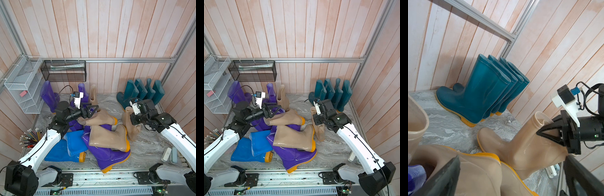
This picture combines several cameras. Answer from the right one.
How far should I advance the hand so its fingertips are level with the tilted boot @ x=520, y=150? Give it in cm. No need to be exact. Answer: 18 cm
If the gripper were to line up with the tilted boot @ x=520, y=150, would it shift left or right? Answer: right
